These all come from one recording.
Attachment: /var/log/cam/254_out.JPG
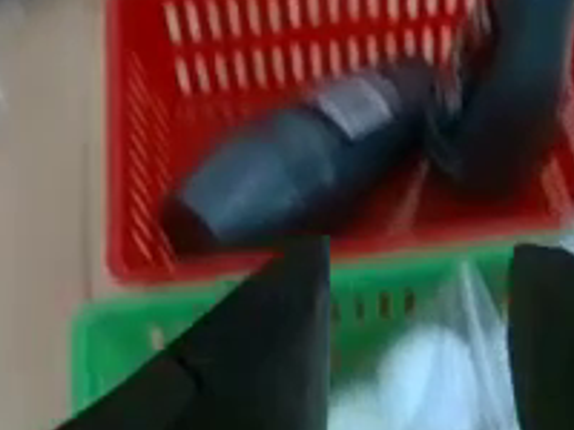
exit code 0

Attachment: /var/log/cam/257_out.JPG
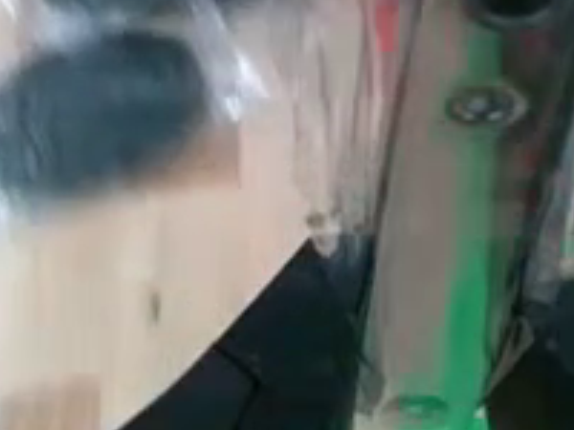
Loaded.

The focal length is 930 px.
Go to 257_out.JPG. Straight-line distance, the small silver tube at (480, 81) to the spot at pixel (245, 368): 2.9 centimetres.
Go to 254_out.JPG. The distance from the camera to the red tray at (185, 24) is 32.2 centimetres.
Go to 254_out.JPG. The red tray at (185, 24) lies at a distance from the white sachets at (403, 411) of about 15.7 centimetres.
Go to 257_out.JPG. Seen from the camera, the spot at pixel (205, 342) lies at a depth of 33.3 centimetres.
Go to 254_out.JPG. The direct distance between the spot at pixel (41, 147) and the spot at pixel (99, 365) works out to 12.4 centimetres.
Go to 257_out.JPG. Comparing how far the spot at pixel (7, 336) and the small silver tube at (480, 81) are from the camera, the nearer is the small silver tube at (480, 81).
